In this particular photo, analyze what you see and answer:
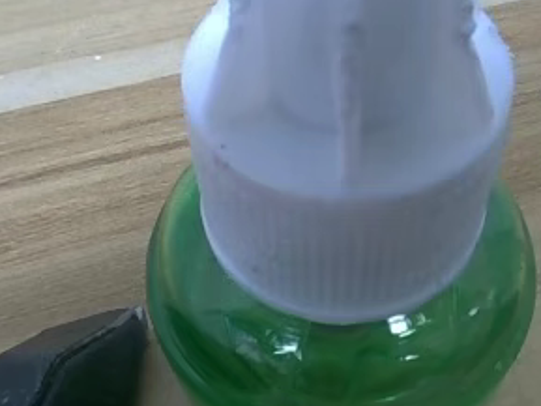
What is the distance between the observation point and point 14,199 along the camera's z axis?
0.127 m

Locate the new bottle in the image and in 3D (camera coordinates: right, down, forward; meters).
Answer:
[345, 300], at (0.007, 0.009, 0.064)

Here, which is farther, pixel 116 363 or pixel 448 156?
pixel 116 363

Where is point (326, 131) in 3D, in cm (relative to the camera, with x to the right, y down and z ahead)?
(0.4, -0.5, 5.8)

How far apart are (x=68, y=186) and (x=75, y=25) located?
0.142 ft

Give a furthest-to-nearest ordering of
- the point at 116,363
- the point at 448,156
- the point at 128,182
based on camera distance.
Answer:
the point at 128,182 > the point at 116,363 > the point at 448,156

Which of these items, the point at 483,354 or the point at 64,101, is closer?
the point at 483,354

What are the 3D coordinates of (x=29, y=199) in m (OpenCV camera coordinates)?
(-0.040, 0.000, 0.127)

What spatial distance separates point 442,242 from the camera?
2.46 inches

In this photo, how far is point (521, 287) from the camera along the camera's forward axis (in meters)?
0.082

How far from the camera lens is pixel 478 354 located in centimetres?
7.6

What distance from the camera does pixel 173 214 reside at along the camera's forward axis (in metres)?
0.086

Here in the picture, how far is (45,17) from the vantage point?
6.22 inches

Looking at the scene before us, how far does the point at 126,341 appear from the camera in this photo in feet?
0.294

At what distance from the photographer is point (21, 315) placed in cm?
11.2

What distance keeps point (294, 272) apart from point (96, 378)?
0.097 feet

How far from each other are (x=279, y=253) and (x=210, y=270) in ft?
0.051

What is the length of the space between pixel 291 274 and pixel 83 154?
0.252ft
